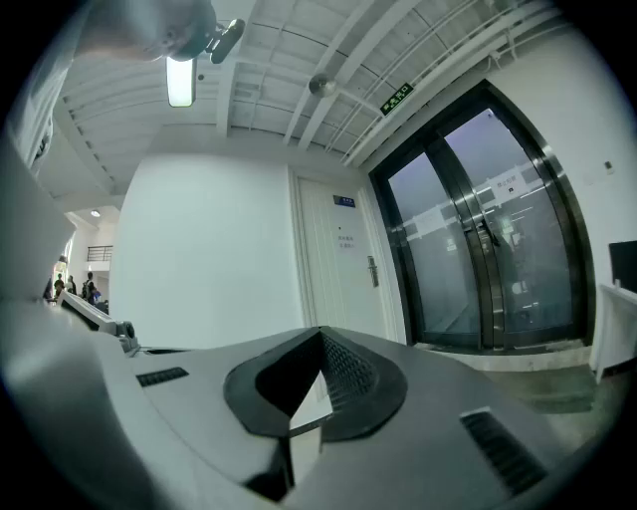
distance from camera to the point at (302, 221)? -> 1.3 metres
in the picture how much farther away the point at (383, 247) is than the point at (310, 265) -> 0.4 metres
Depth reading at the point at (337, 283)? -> 1.3 metres
